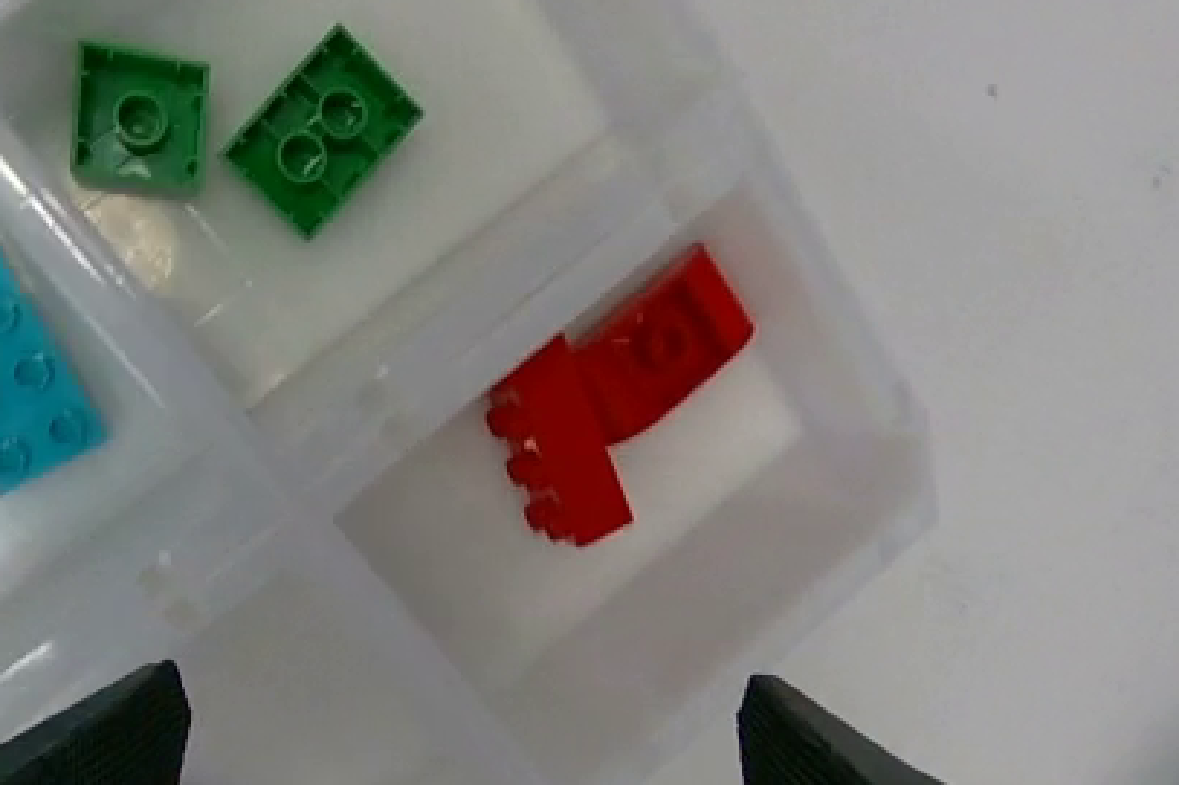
**Question:** Using pixel coordinates with the origin at the top-left corner, does the small red plastic brick at (653, 357) have a larger x value than the green brick at (343, 114)?
**Answer:** Yes

**Question:** If you numbered the small red plastic brick at (653, 357) and the green brick at (343, 114) from right to left, which would get number 1: the green brick at (343, 114) or the small red plastic brick at (653, 357)?
**Answer:** The small red plastic brick

